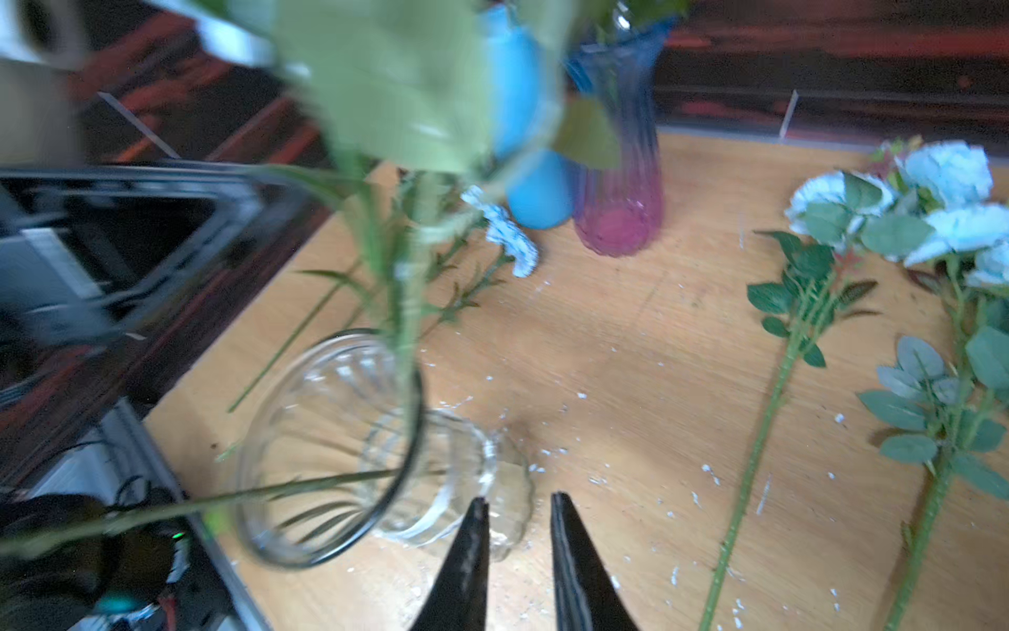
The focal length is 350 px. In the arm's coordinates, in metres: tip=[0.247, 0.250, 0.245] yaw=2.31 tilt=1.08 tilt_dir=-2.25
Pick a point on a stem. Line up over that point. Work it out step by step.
Stem: pixel (902, 603)
Where the gripper would land: (592, 554)
Offset right in the picture ≈ 0.194 m
Offset up in the picture ≈ -0.025 m
Picture right, in the arm's axes = (cos(yaw), sin(yaw)) = (cos(2.31), sin(2.31)) = (-0.674, 0.739)
Picture up, in the arm's axes = (-sin(yaw), cos(yaw)) = (-0.739, -0.674)
Move = offset right × picture right + offset up × picture up = 0.194 × (-0.674, 0.739) + (-0.025) × (-0.739, -0.674) = (-0.112, 0.160) m
Target = tip + move = (0.247, 0.250) + (-0.112, 0.160) = (0.135, 0.410) m
Length of the move = √((-0.112)² + 0.160²) = 0.195 m
Lined up already (within 0.02 m)? 0.195 ≥ 0.02, so no
